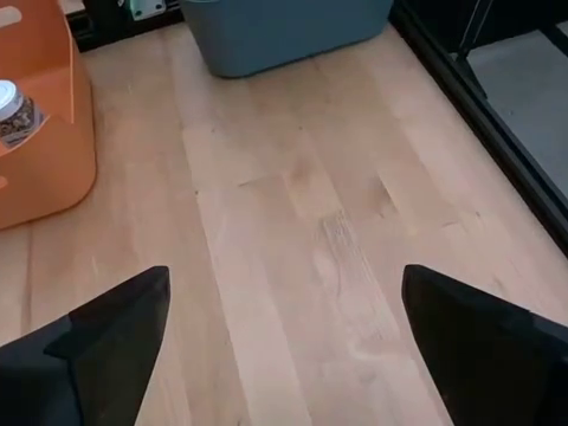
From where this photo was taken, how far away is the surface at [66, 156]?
Roughly 35.6 centimetres.
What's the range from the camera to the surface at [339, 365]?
About 31.7 centimetres from the camera.
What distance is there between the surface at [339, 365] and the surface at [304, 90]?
About 30.9 centimetres, straight-line.
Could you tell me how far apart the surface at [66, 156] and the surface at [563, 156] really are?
Straight line: 152.8 centimetres.
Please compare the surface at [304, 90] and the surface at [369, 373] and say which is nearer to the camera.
The surface at [369, 373] is nearer.
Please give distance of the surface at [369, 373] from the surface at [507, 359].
It comes to 26.4 centimetres.
